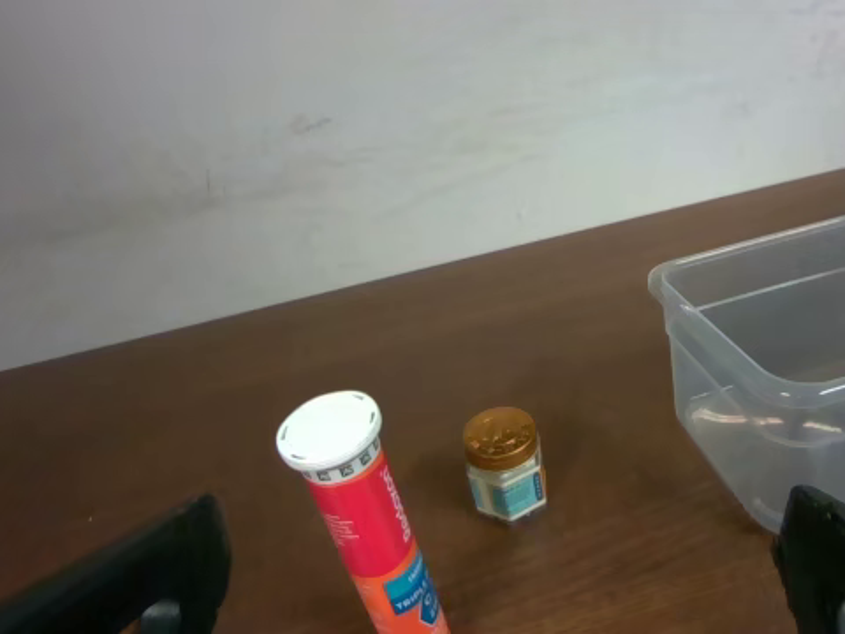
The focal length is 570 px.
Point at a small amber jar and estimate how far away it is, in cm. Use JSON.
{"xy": [500, 432], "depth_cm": 29.4}
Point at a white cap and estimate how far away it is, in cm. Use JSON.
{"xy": [333, 425], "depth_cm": 17.8}
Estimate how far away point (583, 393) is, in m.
0.40
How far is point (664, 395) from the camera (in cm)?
37.8
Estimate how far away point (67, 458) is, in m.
0.43
